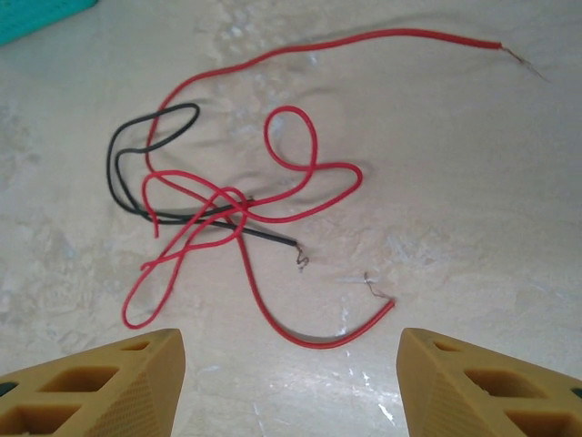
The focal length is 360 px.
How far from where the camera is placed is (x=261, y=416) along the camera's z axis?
0.726 ft

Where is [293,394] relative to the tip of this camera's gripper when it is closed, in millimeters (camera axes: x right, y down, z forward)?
(2, 72, 118)

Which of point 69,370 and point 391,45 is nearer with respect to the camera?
point 69,370

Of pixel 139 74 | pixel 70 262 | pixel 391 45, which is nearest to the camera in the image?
pixel 391 45

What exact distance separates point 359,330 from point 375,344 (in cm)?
1.1

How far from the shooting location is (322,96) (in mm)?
208

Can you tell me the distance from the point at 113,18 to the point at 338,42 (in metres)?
0.21

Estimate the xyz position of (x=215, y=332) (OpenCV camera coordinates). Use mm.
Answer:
(-49, 78, 239)

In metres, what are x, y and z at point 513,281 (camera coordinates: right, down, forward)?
(0.103, 0.030, 0.163)

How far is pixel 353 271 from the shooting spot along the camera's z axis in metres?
0.20

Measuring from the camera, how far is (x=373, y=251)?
7.57 inches

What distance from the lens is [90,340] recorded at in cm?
29.6

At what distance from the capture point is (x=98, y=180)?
11.67 inches

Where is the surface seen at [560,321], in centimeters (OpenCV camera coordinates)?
(11.9, 4.6, 15.5)

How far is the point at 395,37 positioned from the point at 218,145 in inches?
4.92

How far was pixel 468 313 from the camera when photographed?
171 mm

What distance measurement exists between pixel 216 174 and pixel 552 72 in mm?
189

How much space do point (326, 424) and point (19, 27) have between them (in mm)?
416

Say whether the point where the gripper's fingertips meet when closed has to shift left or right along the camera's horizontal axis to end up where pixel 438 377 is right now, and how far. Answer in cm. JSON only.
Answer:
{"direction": "right", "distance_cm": 2.9}

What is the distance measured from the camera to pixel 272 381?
21.8 centimetres

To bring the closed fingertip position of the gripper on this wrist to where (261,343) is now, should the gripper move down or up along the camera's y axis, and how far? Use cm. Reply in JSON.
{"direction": "down", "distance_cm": 4.5}

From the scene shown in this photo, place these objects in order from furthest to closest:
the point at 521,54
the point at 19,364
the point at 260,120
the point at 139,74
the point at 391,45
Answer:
the point at 19,364 > the point at 139,74 > the point at 260,120 > the point at 391,45 > the point at 521,54

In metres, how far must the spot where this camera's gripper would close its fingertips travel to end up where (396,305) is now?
0.11

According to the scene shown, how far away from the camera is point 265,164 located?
0.22 metres

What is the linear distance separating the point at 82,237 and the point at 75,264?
2.5 cm

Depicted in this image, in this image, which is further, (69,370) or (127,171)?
(127,171)

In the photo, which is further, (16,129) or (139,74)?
(16,129)
